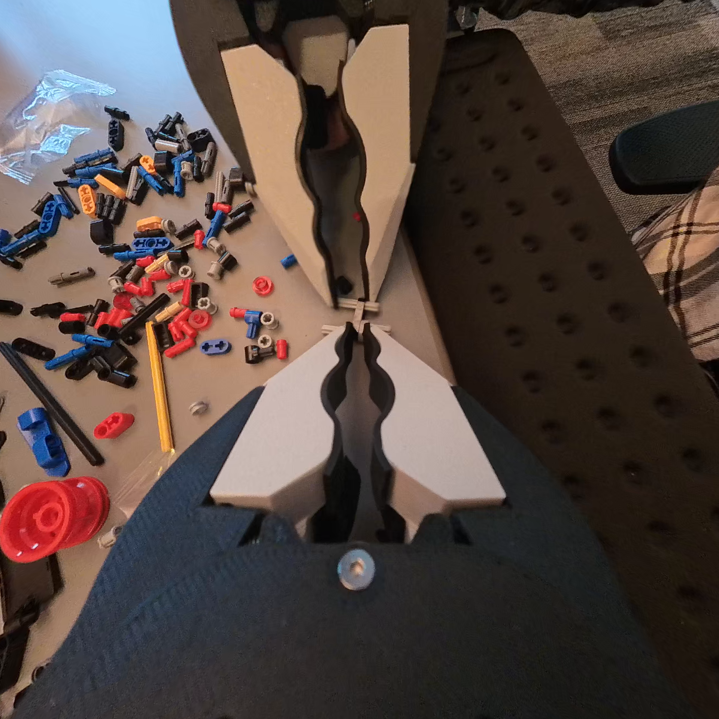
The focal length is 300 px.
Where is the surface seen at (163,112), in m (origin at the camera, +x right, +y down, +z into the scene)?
(-0.136, -0.172, 0.209)

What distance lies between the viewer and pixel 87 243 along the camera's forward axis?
18.5 cm

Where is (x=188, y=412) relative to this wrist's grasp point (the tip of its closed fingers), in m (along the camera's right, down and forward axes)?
(-0.088, 0.043, 0.004)

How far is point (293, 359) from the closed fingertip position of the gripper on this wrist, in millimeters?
39

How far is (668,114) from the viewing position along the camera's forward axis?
0.919ft

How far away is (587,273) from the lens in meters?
0.141

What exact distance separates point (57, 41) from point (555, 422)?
432mm

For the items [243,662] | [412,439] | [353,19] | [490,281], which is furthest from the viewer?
[490,281]

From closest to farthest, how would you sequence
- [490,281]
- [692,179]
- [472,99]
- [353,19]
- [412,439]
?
[412,439]
[353,19]
[490,281]
[472,99]
[692,179]

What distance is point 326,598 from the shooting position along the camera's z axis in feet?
0.151

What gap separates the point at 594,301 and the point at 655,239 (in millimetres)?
99

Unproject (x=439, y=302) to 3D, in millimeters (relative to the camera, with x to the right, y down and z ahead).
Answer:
(41, -29, 154)

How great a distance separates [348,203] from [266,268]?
0.207 feet

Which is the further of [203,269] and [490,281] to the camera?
[203,269]

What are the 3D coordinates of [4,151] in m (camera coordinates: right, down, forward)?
(-0.232, -0.136, 0.197)

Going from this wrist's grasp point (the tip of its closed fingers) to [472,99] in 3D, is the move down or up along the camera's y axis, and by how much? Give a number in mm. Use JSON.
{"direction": "up", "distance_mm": 132}

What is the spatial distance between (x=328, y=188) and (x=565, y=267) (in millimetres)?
139

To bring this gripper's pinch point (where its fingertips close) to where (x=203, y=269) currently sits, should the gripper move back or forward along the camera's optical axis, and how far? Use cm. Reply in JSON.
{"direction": "forward", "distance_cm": 2.5}

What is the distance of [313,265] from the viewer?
0.465 feet

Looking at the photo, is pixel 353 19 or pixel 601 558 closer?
pixel 601 558

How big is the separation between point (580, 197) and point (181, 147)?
236mm

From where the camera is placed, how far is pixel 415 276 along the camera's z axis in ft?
0.552

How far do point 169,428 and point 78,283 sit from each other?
11.0 cm

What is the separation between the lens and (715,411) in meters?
0.123

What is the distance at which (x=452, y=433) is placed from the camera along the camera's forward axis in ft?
0.258

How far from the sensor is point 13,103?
22.0 cm

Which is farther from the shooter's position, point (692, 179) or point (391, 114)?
point (692, 179)
